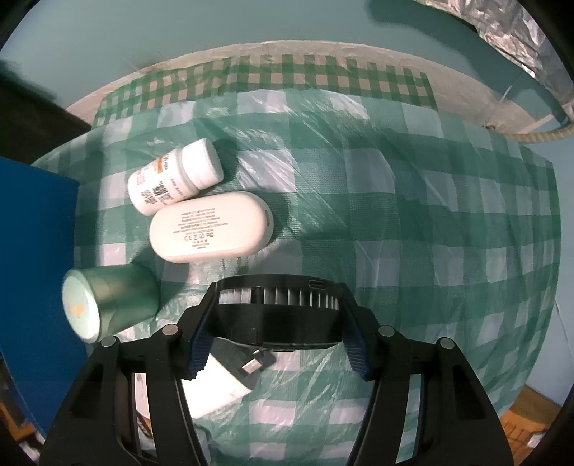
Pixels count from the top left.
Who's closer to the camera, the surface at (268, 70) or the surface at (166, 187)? The surface at (166, 187), it seems.
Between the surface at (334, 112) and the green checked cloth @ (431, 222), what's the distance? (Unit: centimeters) My estimate is 9.9 centimeters.
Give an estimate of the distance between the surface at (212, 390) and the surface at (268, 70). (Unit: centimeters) Roughly 62.7 centimeters.
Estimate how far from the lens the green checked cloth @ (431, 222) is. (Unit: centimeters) Roughly 12.3 centimeters.
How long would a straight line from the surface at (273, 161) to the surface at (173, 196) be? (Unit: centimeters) Around 6.4 centimeters.
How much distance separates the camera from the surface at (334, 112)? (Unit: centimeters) About 13.0 centimeters.
